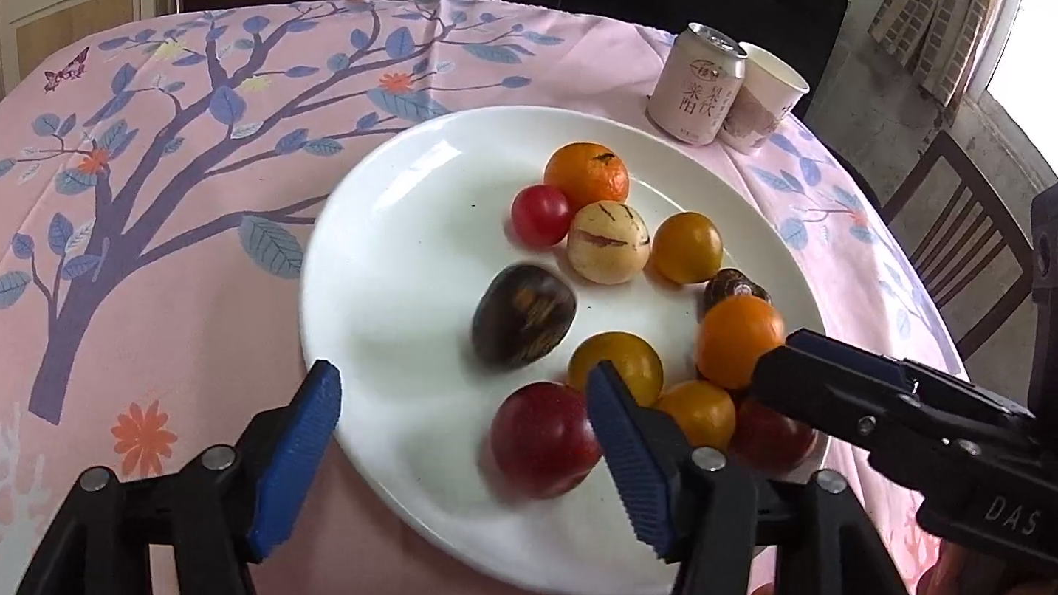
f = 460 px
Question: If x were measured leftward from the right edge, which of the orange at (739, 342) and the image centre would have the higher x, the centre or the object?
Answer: the centre

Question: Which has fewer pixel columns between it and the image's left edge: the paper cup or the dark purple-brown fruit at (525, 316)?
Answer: the dark purple-brown fruit

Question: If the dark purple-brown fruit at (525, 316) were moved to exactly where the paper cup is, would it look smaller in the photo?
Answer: yes

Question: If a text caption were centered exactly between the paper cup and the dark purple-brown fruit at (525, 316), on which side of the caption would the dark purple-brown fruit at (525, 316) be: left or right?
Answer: left

